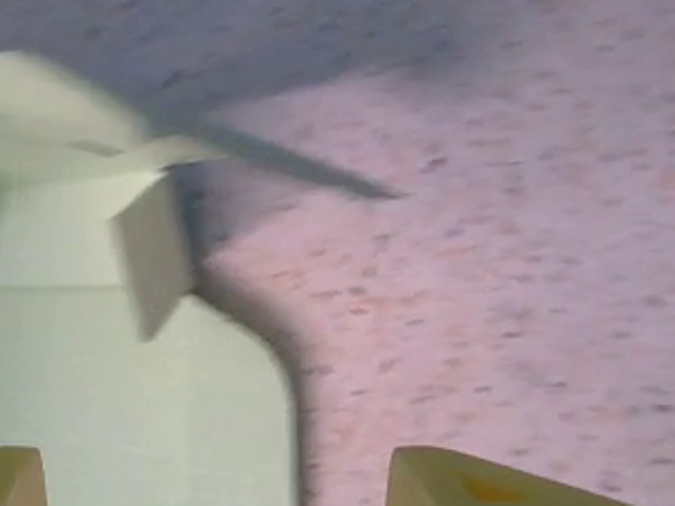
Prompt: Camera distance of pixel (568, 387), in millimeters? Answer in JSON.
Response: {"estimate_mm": 231}

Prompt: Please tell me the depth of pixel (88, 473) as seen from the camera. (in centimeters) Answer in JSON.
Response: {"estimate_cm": 30.3}

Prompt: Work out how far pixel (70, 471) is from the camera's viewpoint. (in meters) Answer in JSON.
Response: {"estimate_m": 0.307}

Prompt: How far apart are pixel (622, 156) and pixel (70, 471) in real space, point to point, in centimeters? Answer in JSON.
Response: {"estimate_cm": 20.7}

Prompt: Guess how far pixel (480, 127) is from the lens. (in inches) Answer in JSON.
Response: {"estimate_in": 9.7}

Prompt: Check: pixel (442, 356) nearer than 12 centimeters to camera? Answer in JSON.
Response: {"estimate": false}

